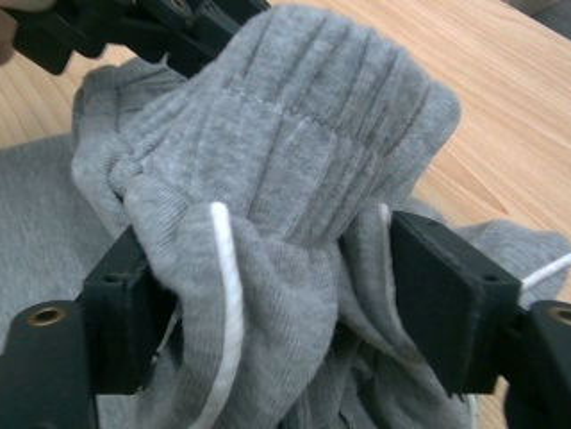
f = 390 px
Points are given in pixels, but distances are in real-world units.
Measured point to point, the point at (423, 236) and the point at (34, 36) are 12.4 cm apart.
The estimated distance from the point at (370, 126) to the white drawcord seen at (227, 269) is 4.4 cm.
The camera is separated from the white drawcord seen at (227, 269) by 7.6 cm.
Measured from the camera, the point at (370, 126) is 8.8 cm away.
Along the depth axis, the point at (13, 124) lies beyond the point at (298, 363) by 12.5 cm.
The distance between the lens and the point at (554, 317) is 6.7 cm.
Taking depth into account, the point at (298, 363) and the point at (554, 317) are 4.6 cm apart.
